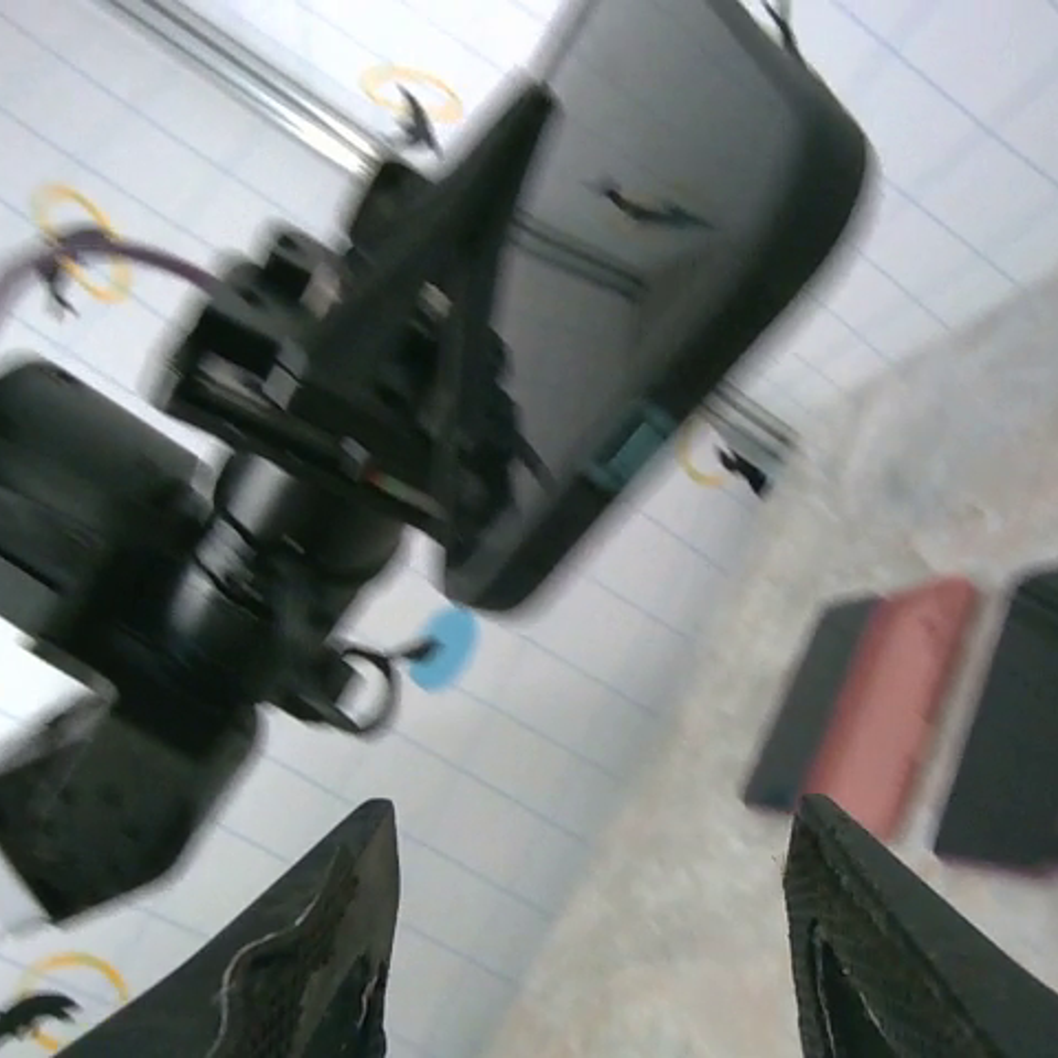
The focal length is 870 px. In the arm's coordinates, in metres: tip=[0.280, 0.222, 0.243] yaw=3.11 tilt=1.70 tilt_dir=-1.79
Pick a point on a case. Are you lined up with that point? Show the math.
Case: at (679, 243)
Spot straight below the gripper: right of the picture
Offset right in the picture ≈ 0.059 m (measured parallel to the ground, though from here the point appears left of the landing spot)
Offset up in the picture ≈ 0.017 m
Picture right, in the arm's axes = (cos(yaw), sin(yaw)) = (cos(3.11), sin(3.11)) = (-1.000, 0.032)
Picture up, in the arm's axes = (-sin(yaw), cos(yaw)) = (-0.032, -1.000)
Move = offset right * picture right + offset up * picture up = 0.059 * (-1.000, 0.032) + 0.017 * (-0.032, -1.000) = (-0.060, -0.015) m
Target = tip + move = (0.280, 0.222) + (-0.060, -0.015) = (0.220, 0.207) m
Distance to move = sqrt((-0.060)^2 + (-0.015)^2) = 0.062 m
Lined up (within 0.02 m)? 0.062 >= 0.02, so no
